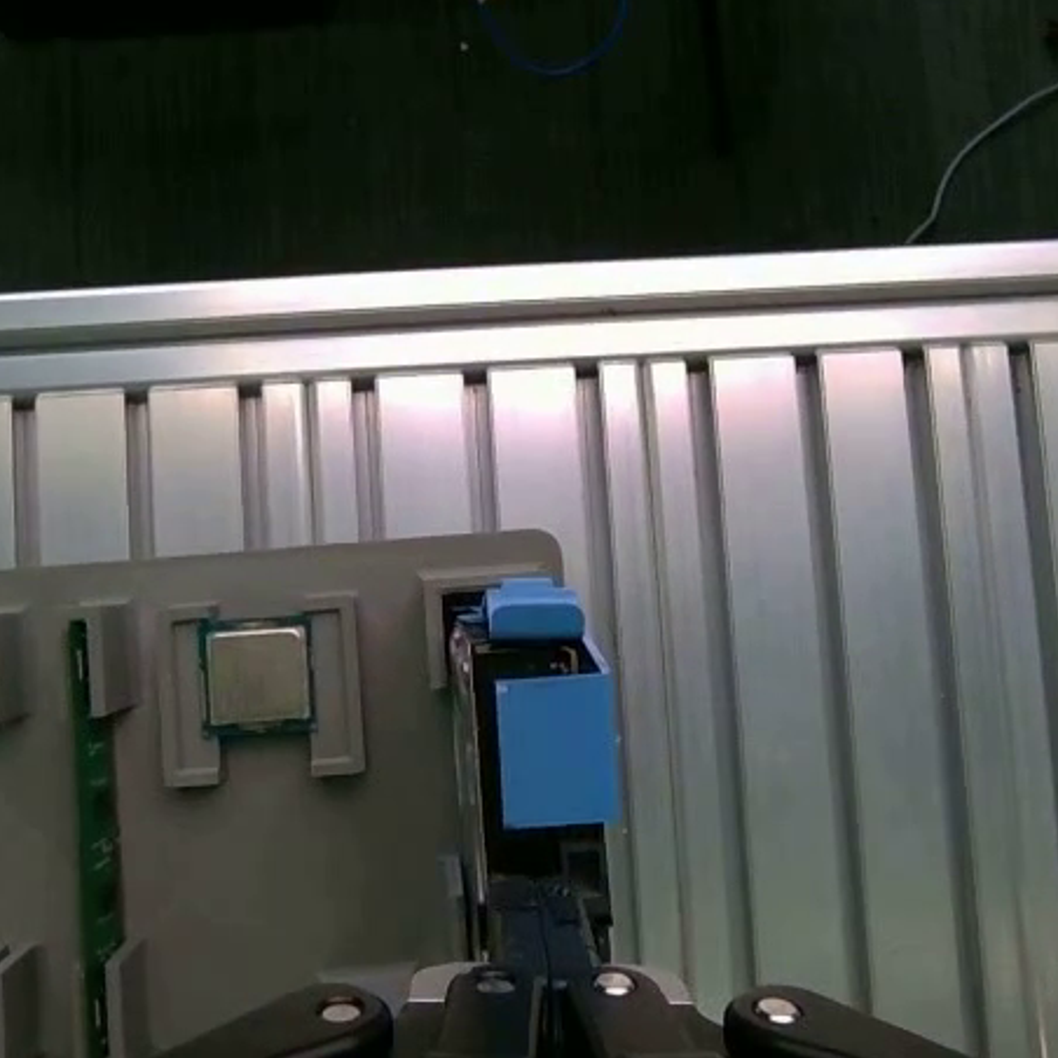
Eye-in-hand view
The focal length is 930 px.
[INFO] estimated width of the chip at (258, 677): 3.2 centimetres
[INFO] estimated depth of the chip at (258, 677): 29.6 centimetres
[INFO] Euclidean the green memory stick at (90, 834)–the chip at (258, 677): 6.9 centimetres
